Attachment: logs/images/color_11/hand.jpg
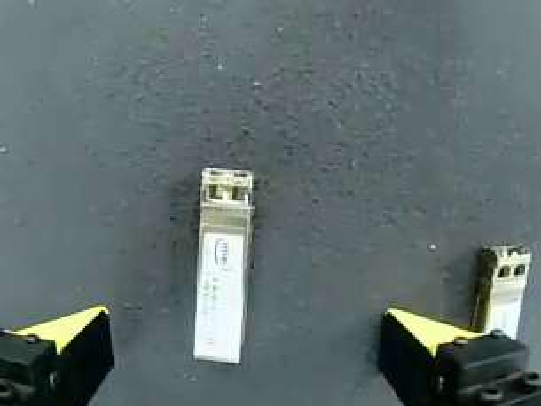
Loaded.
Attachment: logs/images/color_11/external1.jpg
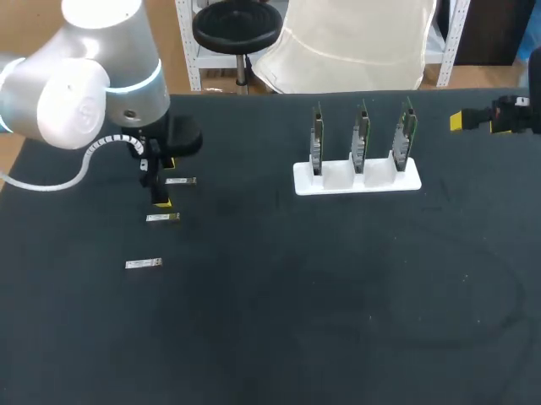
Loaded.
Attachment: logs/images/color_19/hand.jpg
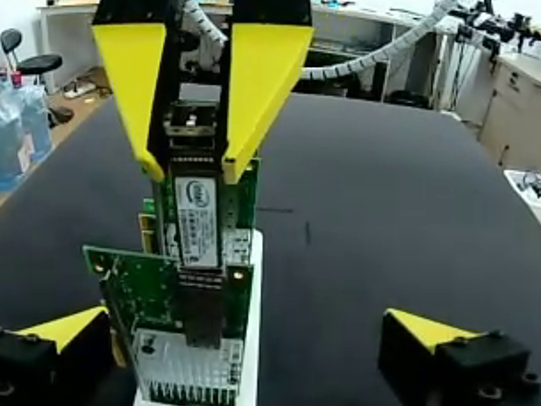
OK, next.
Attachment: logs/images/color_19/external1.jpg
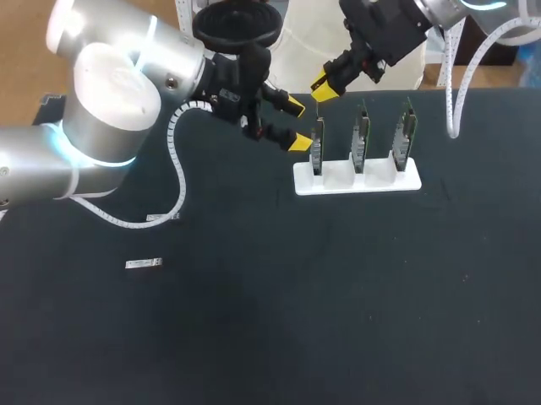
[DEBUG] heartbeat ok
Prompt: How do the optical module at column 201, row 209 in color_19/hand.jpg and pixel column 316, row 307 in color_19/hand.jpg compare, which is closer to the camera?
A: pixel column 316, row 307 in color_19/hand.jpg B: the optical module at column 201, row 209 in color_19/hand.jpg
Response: B

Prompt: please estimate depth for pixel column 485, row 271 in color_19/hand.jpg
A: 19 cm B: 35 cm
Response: B

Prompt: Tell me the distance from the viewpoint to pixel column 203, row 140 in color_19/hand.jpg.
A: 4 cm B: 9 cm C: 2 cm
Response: B

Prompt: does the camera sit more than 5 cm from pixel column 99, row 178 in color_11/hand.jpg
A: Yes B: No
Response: A

